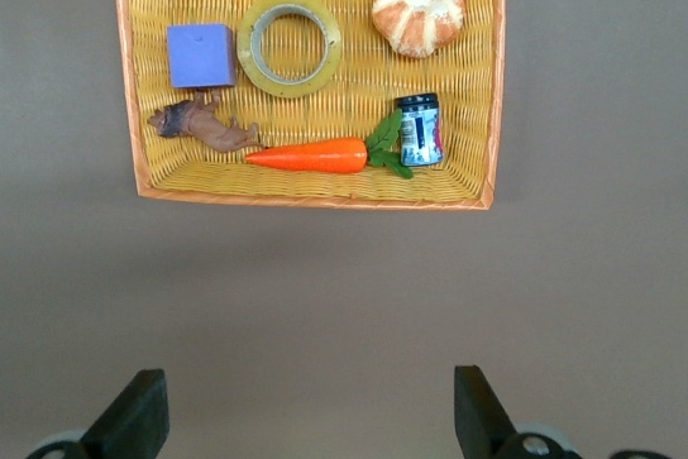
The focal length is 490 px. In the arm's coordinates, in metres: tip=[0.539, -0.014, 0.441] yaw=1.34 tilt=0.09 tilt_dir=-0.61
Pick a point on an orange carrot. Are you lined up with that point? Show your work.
Orange carrot: pixel (339, 156)
Where the gripper would land: (343, 176)
Error right in the picture ≈ -0.004 m
Error up in the picture ≈ 0.024 m
Picture right, in the arm's axes = (cos(yaw), sin(yaw)) = (cos(1.34), sin(1.34)) = (0.229, 0.973)
Picture up, in the arm's axes = (-sin(yaw), cos(yaw)) = (-0.973, 0.229)
Move = error right × picture right + error up × picture up = -0.004 × (0.229, 0.973) + 0.024 × (-0.973, 0.229) = (-0.024, 0.002) m
Goal = tip + move = (0.539, -0.014) + (-0.024, 0.002) = (0.515, -0.012) m
Length of the move = √((-0.024)² + 0.002²) = 0.024 m
Lined up (within 0.02 m)? 0.024 ≥ 0.02, so no
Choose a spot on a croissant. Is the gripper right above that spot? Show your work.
Croissant: pixel (419, 24)
Where the gripper would land: (343, 176)
Error right in the picture ≈ 0.082 m
Error up in the picture ≈ 0.164 m
Picture right, in the arm's axes = (cos(yaw), sin(yaw)) = (cos(1.34), sin(1.34)) = (0.229, 0.973)
Picture up, in the arm's axes = (-sin(yaw), cos(yaw)) = (-0.973, 0.229)
Move = error right × picture right + error up × picture up = 0.082 × (0.229, 0.973) + 0.164 × (-0.973, 0.229) = (-0.141, 0.117) m
Goal = tip + move = (0.539, -0.014) + (-0.141, 0.117) = (0.398, 0.103) m
Length of the move = √((-0.141)² + 0.117²) = 0.183 m
Lined up (within 0.02 m)? 0.183 ≥ 0.02, so no
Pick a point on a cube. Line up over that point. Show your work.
Cube: pixel (199, 48)
Where the gripper would land: (343, 176)
Error right in the picture ≈ -0.147 m
Error up in the picture ≈ 0.141 m
Picture right, in the arm's axes = (cos(yaw), sin(yaw)) = (cos(1.34), sin(1.34)) = (0.229, 0.973)
Picture up, in the arm's axes = (-sin(yaw), cos(yaw)) = (-0.973, 0.229)
Move = error right × picture right + error up × picture up = -0.147 × (0.229, 0.973) + 0.141 × (-0.973, 0.229) = (-0.171, -0.111) m
Goal = tip + move = (0.539, -0.014) + (-0.171, -0.111) = (0.368, -0.125) m
Length of the move = √((-0.171)² + (-0.111)²) = 0.204 m
Already lined up (within 0.02 m)? 0.204 ≥ 0.02, so no
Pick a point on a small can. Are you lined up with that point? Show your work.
Small can: pixel (421, 143)
Where the gripper would land: (343, 176)
Error right in the picture ≈ 0.087 m
Error up in the picture ≈ 0.039 m
Picture right, in the arm's axes = (cos(yaw), sin(yaw)) = (cos(1.34), sin(1.34)) = (0.229, 0.973)
Picture up, in the arm's axes = (-sin(yaw), cos(yaw)) = (-0.973, 0.229)
Move = error right × picture right + error up × picture up = 0.087 × (0.229, 0.973) + 0.039 × (-0.973, 0.229) = (-0.018, 0.094) m
Goal = tip + move = (0.539, -0.014) + (-0.018, 0.094) = (0.521, 0.080) m
Length of the move = √((-0.018)² + 0.094²) = 0.096 m
Lined up (within 0.02 m)? 0.096 ≥ 0.02, so no
